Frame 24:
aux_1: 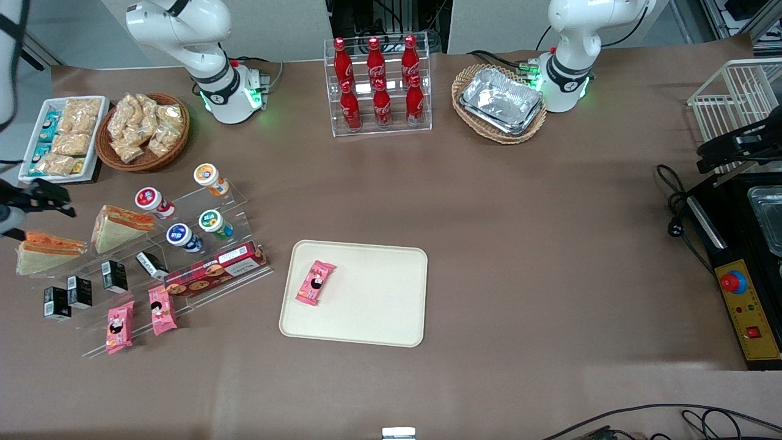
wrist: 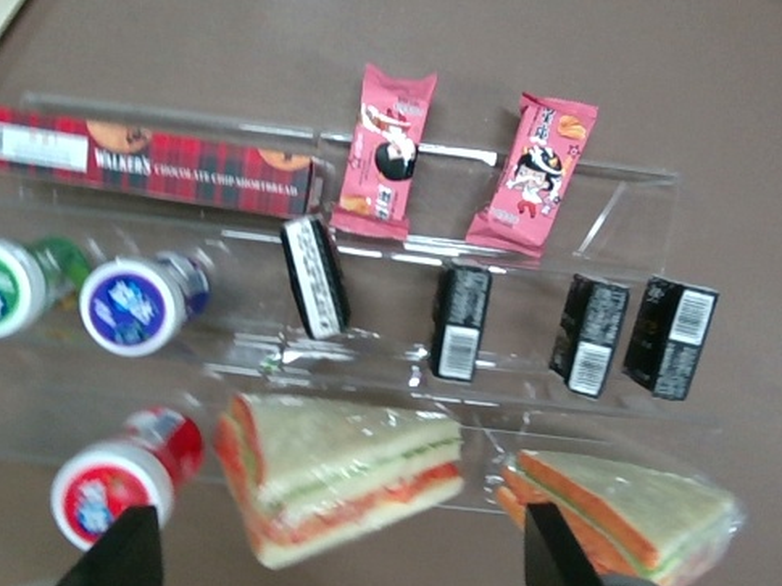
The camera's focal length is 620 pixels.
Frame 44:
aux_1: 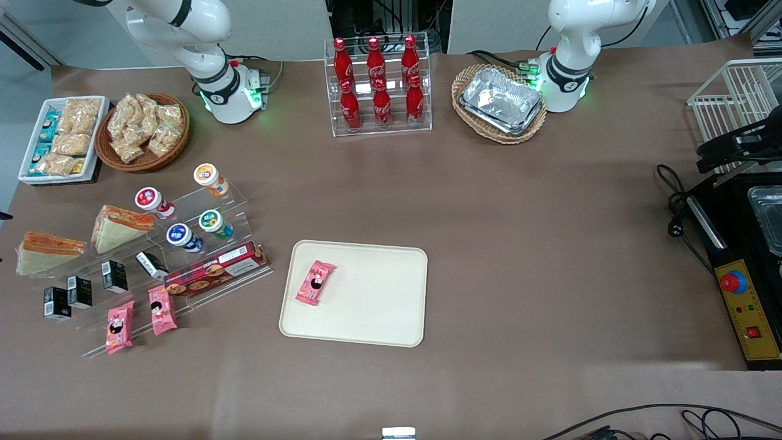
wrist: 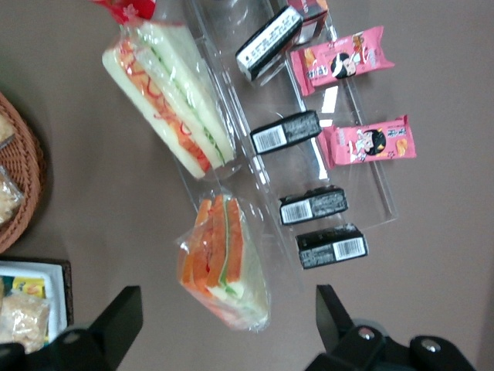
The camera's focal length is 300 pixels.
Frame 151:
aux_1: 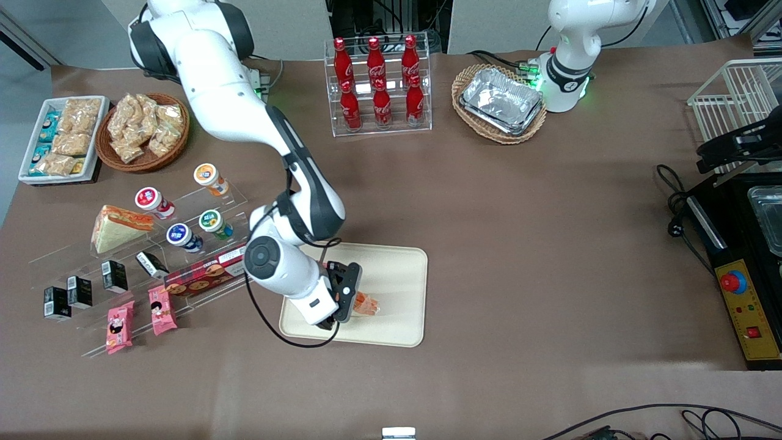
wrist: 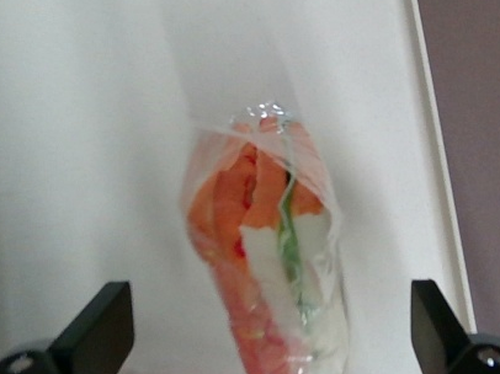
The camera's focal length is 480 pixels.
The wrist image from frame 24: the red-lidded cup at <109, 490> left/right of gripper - Left.
